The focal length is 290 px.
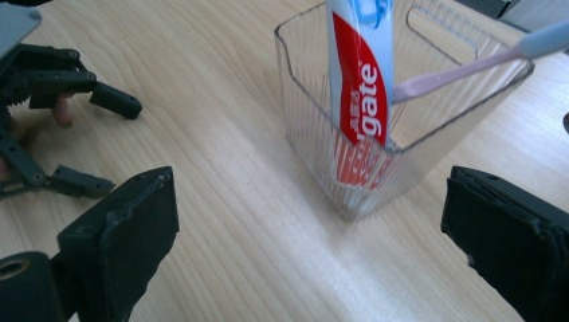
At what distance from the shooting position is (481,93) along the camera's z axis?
0.535 feet

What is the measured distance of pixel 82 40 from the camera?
1.142 ft

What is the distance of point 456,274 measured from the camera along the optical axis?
20.0 cm

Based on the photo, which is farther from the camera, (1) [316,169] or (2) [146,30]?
(2) [146,30]

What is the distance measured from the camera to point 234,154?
0.257 meters

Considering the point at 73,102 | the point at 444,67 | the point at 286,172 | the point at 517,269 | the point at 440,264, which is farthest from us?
the point at 73,102

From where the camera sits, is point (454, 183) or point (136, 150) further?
point (136, 150)

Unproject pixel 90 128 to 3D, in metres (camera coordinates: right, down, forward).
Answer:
(-0.185, -0.031, 0.278)

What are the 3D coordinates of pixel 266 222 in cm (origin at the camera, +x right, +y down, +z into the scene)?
(-1.3, 4.7, 22.4)

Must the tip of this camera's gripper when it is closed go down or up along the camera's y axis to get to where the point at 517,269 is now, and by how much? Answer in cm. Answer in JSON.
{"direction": "down", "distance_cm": 1.9}

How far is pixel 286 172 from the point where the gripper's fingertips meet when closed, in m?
0.134

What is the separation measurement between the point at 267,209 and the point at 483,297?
0.159 metres

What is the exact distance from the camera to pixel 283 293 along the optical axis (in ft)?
0.649

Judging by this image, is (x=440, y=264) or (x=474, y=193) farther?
(x=440, y=264)

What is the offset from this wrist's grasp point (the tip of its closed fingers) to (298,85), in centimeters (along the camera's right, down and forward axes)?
(0.0, -5.3, 6.7)

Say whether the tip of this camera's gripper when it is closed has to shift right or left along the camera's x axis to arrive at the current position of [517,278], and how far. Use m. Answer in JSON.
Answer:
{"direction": "right", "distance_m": 0.045}

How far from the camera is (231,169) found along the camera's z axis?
249 mm

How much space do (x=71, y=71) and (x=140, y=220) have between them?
0.775 feet

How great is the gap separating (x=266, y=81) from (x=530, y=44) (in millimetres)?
216

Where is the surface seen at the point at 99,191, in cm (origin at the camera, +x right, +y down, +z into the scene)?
(-13.9, 2.3, 21.9)

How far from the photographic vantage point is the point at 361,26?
162mm

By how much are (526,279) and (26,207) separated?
1.033 feet

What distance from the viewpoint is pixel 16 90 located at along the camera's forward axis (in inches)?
8.17

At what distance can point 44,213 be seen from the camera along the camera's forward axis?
233 mm

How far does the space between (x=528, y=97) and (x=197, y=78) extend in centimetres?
33.1

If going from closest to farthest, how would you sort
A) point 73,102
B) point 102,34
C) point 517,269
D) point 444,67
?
1. point 517,269
2. point 444,67
3. point 73,102
4. point 102,34

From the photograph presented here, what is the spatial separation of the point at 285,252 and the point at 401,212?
9.5cm
